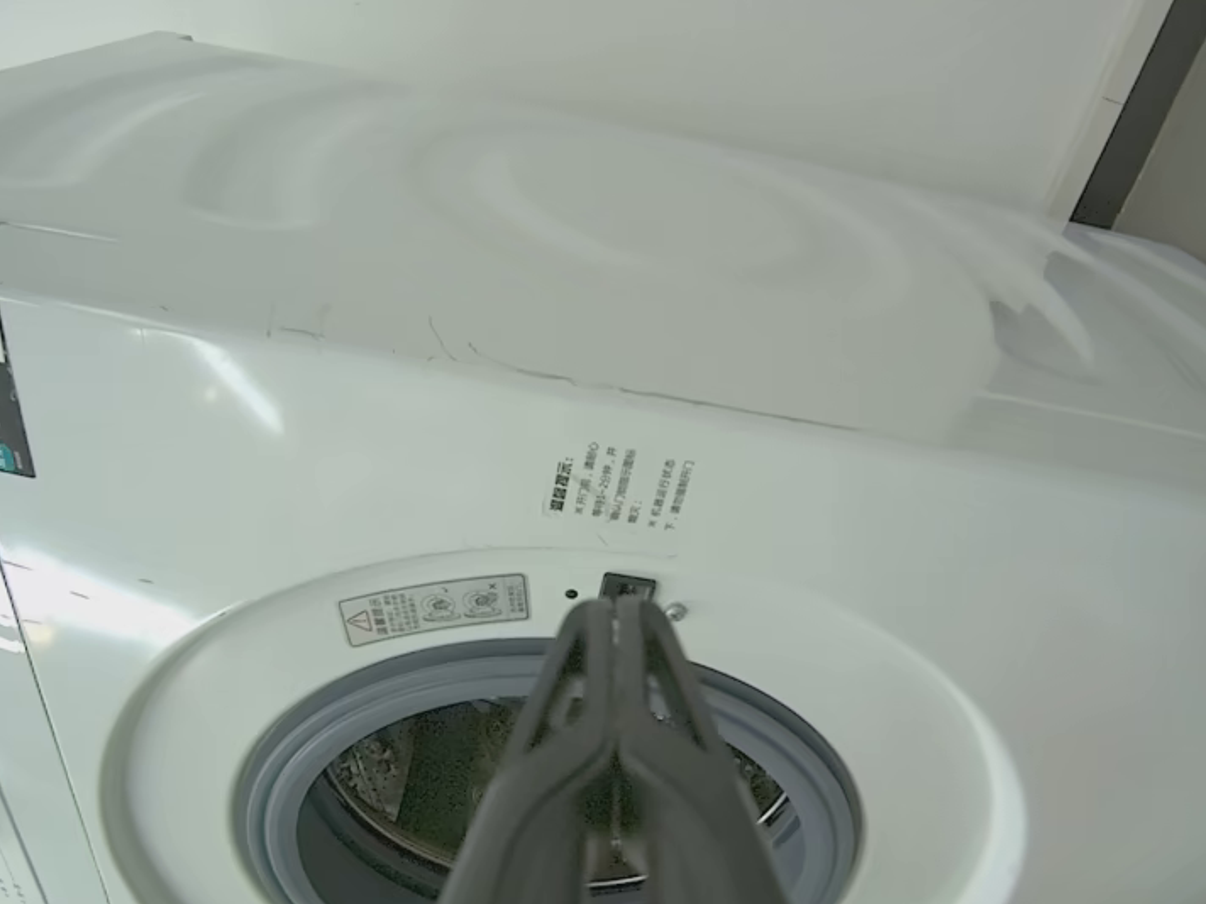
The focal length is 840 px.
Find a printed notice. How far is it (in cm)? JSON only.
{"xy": [478, 600], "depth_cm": 35.2}
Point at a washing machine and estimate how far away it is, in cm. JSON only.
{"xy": [229, 368], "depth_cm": 26.8}
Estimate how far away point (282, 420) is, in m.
0.279
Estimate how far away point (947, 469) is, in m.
0.290
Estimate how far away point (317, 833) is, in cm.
51.1
